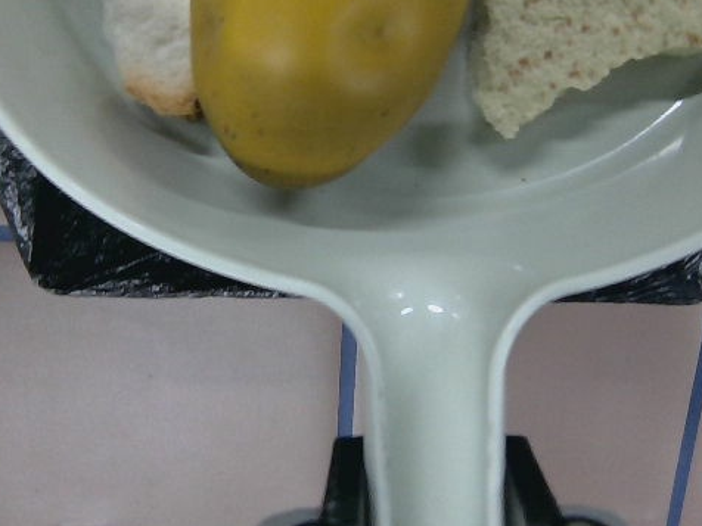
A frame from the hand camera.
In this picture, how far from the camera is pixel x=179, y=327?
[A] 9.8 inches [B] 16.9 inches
[B]
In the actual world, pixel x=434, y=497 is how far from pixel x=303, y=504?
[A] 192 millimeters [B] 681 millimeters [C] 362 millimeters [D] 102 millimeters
[C]
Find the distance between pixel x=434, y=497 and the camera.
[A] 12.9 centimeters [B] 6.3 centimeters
[A]
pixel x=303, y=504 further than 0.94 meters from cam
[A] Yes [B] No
[B]
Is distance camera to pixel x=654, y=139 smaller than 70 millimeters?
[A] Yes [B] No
[B]
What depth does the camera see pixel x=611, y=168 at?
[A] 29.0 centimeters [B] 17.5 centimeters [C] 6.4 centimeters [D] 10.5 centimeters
[B]
